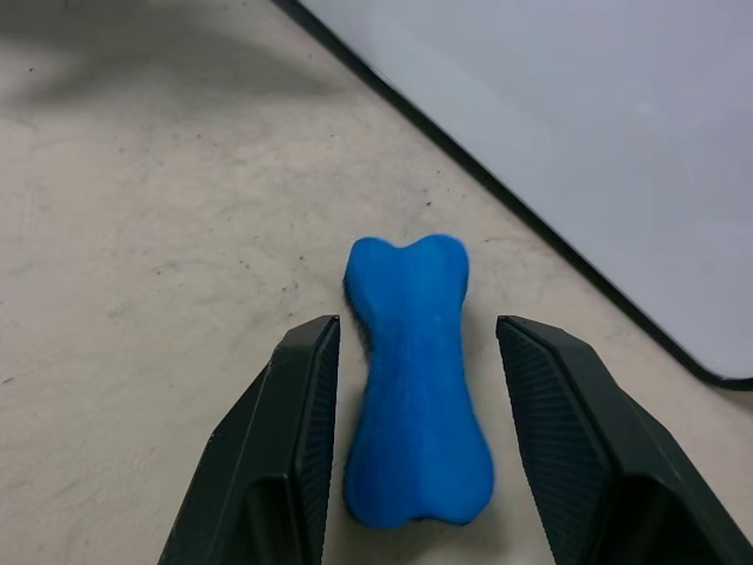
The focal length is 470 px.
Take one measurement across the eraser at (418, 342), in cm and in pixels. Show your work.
Physical size ≈ 7.2 cm
Edges: (418, 240), (419, 519)
Apparent size = √((419 − 418)² + (519 − 240)²) = 279 px
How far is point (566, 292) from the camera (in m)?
0.163
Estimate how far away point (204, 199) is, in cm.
14.8
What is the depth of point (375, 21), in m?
0.184
